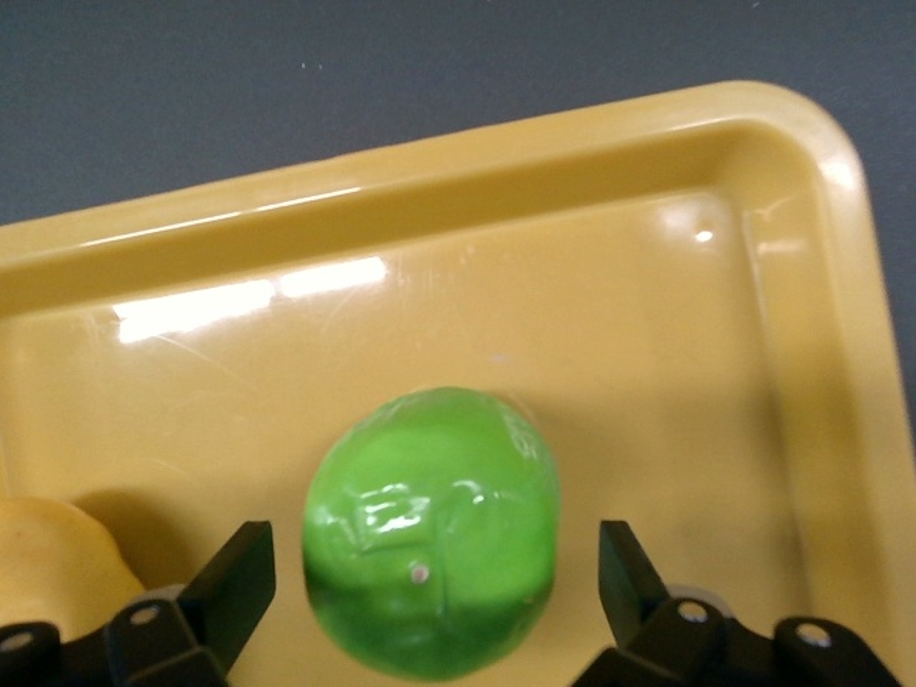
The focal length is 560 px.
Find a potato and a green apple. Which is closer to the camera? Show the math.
Potato: at (50, 566), depth: about 15.9 cm
Green apple: at (430, 551), depth: about 12.6 cm
Depths: 12.6 < 15.9
Answer: green apple
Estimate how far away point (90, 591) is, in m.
0.162
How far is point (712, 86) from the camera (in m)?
0.167
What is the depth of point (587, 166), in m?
0.178
